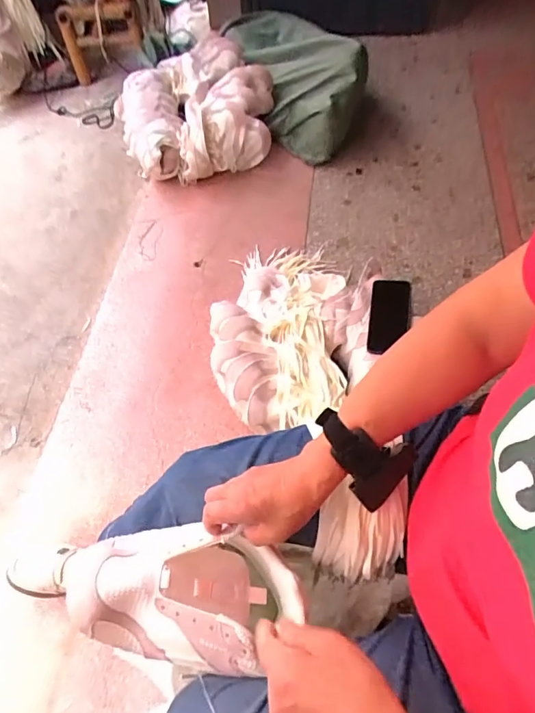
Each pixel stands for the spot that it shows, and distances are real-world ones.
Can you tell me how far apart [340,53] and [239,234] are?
0.595 metres

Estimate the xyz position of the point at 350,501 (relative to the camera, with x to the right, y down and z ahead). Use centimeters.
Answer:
(8.4, 14.7, 44.3)

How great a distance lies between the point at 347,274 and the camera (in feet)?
3.751

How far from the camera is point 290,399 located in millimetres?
806

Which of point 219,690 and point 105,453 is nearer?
point 219,690

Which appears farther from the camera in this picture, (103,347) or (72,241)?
(72,241)

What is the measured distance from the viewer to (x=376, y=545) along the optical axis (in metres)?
0.433

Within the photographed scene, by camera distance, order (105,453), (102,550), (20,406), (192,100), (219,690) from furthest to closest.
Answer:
(192,100)
(20,406)
(105,453)
(102,550)
(219,690)

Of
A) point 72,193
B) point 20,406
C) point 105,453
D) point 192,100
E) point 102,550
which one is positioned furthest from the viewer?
point 72,193

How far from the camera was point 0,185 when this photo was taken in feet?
4.886

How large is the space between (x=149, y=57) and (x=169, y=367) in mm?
1269

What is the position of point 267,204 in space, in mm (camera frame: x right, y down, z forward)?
(-1, -450, 1294)

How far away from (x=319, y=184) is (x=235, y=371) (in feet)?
2.603

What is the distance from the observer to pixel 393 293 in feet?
3.091

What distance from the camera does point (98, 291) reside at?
1171mm

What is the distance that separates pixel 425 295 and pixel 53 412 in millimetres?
961

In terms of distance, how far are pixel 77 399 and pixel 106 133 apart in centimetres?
103.8

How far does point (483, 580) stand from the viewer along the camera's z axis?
0.285 meters

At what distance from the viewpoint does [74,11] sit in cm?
156.3

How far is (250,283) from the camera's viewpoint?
99.2 cm

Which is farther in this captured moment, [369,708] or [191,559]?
[191,559]

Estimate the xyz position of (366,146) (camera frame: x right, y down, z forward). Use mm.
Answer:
(307, -652, 1354)

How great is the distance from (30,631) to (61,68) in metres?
1.897
